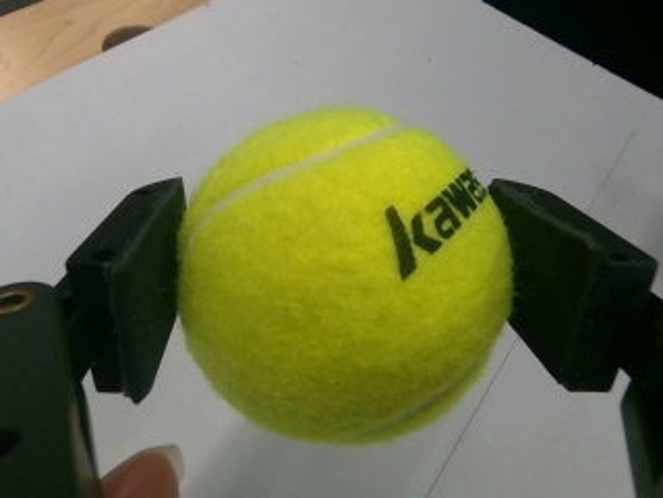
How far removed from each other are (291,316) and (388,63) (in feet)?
0.981

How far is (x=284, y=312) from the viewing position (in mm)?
77

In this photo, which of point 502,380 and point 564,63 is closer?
point 502,380

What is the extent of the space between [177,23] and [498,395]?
1.021ft

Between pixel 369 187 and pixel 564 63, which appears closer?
pixel 369 187

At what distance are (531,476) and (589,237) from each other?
15.6 cm

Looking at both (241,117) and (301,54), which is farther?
(301,54)

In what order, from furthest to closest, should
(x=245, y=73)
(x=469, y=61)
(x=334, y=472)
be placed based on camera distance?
1. (x=469, y=61)
2. (x=245, y=73)
3. (x=334, y=472)

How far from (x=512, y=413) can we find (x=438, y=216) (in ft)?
0.537

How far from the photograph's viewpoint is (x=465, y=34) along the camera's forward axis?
0.372m

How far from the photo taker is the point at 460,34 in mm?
371

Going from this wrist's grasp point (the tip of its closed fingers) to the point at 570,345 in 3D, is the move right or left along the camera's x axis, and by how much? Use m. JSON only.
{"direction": "right", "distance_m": 0.046}

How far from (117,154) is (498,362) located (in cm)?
22.8

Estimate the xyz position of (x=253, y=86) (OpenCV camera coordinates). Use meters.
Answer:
(-0.051, -0.107, 0.292)

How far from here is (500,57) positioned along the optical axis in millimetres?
364

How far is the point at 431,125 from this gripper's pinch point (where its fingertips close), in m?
0.222

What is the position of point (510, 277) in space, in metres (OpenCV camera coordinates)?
(0.037, 0.006, 0.095)

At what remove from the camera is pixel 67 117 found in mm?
251

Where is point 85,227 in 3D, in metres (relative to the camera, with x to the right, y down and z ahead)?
(-0.122, -0.011, 0.216)

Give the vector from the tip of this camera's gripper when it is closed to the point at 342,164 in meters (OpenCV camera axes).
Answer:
(0.003, -0.011, -0.026)

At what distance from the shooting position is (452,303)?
81mm

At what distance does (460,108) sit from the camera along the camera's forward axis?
321 millimetres

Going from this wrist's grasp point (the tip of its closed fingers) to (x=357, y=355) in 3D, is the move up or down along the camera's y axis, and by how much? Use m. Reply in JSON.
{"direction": "down", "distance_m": 0.023}

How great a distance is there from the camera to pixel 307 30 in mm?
336

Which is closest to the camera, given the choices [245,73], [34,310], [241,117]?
[34,310]

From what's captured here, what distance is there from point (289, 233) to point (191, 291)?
26mm

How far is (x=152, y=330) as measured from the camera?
3.40 inches
